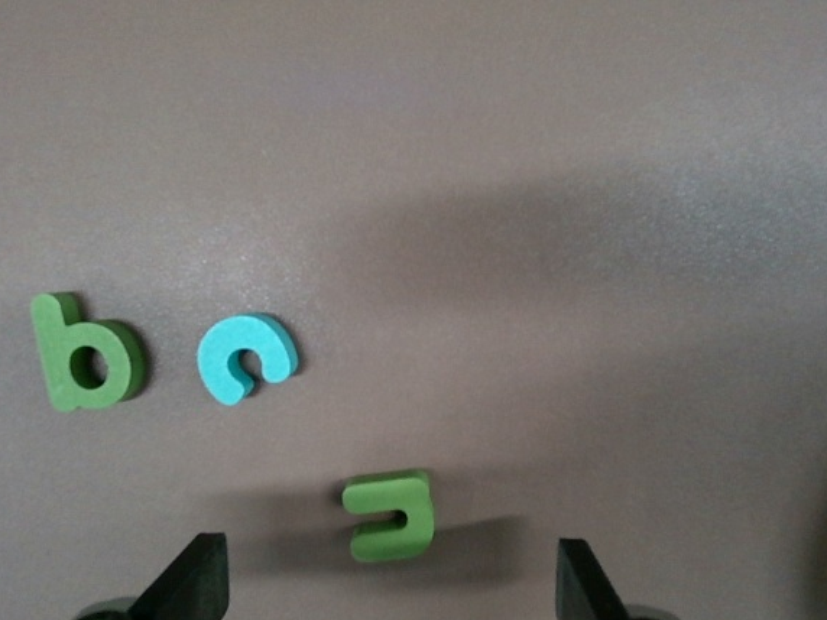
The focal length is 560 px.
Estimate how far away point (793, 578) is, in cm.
16.7
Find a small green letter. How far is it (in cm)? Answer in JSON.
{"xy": [68, 340], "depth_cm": 15.0}
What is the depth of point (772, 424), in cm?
16.0
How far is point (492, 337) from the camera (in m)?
0.156
